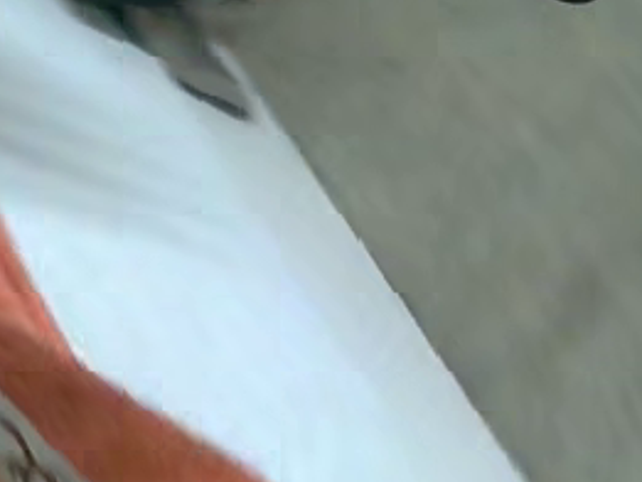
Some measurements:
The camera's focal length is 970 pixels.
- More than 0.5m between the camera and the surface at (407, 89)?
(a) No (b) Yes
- (b)
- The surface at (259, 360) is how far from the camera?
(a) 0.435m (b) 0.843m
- (a)
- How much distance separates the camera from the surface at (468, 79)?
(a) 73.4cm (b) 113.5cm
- (a)
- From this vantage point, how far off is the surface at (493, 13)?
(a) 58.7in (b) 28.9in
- (b)
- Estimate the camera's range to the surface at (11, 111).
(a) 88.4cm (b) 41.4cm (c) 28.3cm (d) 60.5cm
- (b)
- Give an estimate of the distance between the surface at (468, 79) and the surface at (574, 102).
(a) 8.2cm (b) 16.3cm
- (a)
